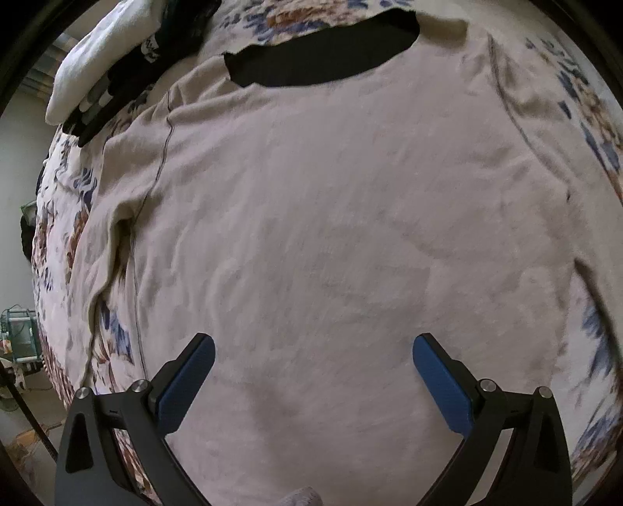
From the look of it, the point at x=347, y=307 is 12.2 centimeters from the camera.
Going straight from the point at x=236, y=158 to the point at x=205, y=210 covers 4.1 centimeters.
The point at x=282, y=407 and the point at x=289, y=272 are 8.4 centimeters apart.
distance from the point at x=347, y=307 to the point at x=407, y=175 is roughly 8.0 centimeters
